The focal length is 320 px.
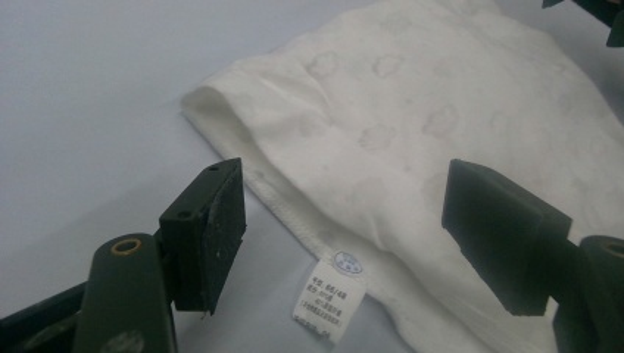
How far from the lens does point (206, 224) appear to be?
68mm

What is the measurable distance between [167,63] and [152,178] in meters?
0.062

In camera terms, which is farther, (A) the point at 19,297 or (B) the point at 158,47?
(B) the point at 158,47

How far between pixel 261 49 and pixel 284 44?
1.4 cm

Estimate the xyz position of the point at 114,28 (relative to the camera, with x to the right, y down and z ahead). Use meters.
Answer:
(-0.095, -0.072, 0.153)

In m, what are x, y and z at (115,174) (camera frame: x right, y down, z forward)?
(-0.076, -0.001, 0.122)

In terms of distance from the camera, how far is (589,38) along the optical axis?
33.0 centimetres

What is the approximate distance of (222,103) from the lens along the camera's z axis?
0.145 metres

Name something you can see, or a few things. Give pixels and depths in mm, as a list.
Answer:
- label [328,294]: 126 mm

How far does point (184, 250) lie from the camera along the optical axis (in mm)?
65

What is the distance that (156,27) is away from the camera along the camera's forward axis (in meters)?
0.161

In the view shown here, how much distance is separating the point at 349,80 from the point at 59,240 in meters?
0.144

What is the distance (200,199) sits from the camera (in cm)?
7.1

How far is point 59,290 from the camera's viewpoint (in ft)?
0.331

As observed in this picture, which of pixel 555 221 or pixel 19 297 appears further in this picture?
pixel 19 297

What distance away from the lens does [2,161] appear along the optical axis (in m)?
0.113

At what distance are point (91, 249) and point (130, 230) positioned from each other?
0.013m

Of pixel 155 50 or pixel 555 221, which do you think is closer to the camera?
pixel 555 221
